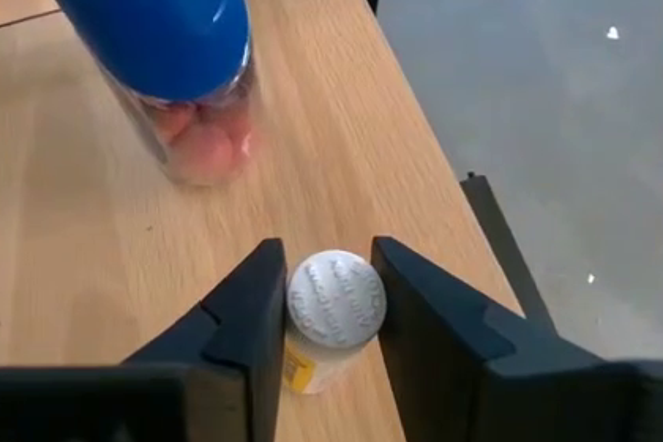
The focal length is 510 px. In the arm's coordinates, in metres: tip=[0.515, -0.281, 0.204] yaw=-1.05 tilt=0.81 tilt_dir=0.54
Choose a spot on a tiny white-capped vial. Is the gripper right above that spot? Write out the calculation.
Tiny white-capped vial: pixel (335, 300)
Going straight down, the gripper lands at: (335, 256)
Gap right in the picture ≈ -0.002 m
Gap up in the picture ≈ -0.014 m
Picture right, in the arm's axes = (cos(yaw), sin(yaw)) = (cos(-1.05), sin(-1.05)) = (0.498, -0.867)
Picture up, in the arm's axes = (-sin(yaw), cos(yaw)) = (0.867, 0.498)
Move = gap right × picture right + gap up × picture up = -0.002 × (0.498, -0.867) + (-0.014) × (0.867, 0.498) = (-0.013, -0.005) m
New position = tip + move = (0.515, -0.281) + (-0.013, -0.005) = (0.502, -0.286) m
Distance to move = √((-0.013)² + (-0.005)²) = 0.014 m
Lined up (within 0.02 m)? 0.014 < 0.02, so yes
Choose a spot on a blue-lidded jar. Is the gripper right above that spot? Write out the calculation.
Blue-lidded jar: pixel (158, 3)
Going straight down, the gripper lands at: (335, 256)
Gap right in the picture ≈ -0.035 m
Gap up in the picture ≈ 0.043 m
Picture right, in the arm's axes = (cos(yaw), sin(yaw)) = (cos(-1.05), sin(-1.05)) = (0.498, -0.867)
Picture up, in the arm's axes = (-sin(yaw), cos(yaw)) = (0.867, 0.498)
Move = gap right × picture right + gap up × picture up = -0.035 × (0.498, -0.867) + 0.043 × (0.867, 0.498) = (0.020, 0.052) m
New position = tip + move = (0.515, -0.281) + (0.020, 0.052) = (0.535, -0.229) m
Distance to move = √(0.020² + 0.052²) = 0.056 m
Lined up (within 0.02 m)? 0.056 ≥ 0.02, so no
